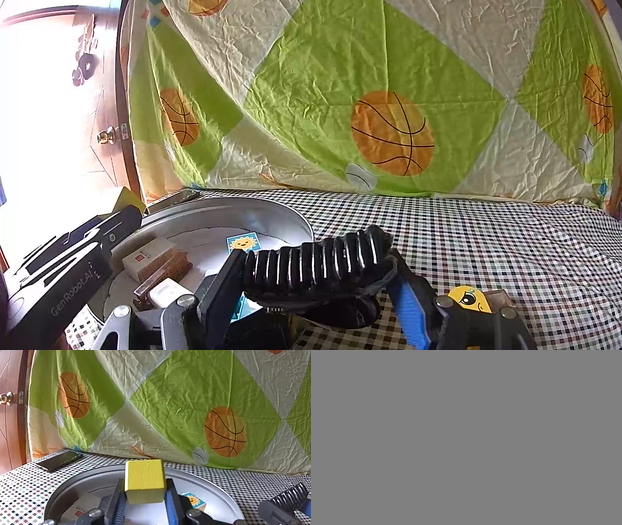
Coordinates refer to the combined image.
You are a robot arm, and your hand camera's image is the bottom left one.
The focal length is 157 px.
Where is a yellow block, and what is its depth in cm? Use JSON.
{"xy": [144, 485], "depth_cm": 10.4}
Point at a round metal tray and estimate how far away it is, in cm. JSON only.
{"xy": [213, 486], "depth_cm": 25.0}
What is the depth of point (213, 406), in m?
0.426
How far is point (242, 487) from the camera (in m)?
0.369
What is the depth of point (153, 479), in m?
0.107
